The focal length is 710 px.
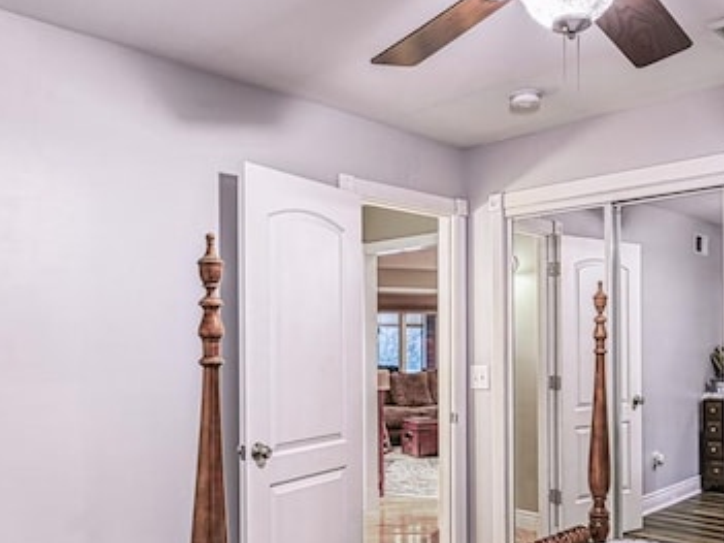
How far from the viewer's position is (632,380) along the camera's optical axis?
3.28 metres

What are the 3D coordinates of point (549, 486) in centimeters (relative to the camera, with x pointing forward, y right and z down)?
(356, 99, 112)

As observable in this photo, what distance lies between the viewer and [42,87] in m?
2.46

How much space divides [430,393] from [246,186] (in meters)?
6.97

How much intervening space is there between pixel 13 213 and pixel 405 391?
24.0ft

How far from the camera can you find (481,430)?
3.74 m

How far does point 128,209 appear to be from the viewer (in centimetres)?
262

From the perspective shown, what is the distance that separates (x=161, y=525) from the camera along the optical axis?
2592mm

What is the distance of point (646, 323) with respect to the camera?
3.27 meters

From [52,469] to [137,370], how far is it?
1.41 ft

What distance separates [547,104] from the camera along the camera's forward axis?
10.6 ft

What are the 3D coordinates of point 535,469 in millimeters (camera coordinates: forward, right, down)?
(3622, 922, 1051)

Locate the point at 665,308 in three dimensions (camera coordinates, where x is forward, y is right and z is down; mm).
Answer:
(3208, 1416, 174)

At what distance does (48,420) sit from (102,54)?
127 centimetres

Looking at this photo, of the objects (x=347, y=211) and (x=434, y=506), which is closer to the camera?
(x=347, y=211)

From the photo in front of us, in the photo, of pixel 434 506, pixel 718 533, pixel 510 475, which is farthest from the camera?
pixel 434 506

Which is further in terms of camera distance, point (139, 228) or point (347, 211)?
point (347, 211)

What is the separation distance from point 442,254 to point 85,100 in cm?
200

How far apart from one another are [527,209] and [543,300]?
0.48 metres

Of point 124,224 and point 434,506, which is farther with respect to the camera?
point 434,506

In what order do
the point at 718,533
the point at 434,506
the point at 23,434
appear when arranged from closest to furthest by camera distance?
the point at 23,434 < the point at 718,533 < the point at 434,506

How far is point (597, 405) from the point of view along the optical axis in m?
2.40

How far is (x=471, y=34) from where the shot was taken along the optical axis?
8.27 ft
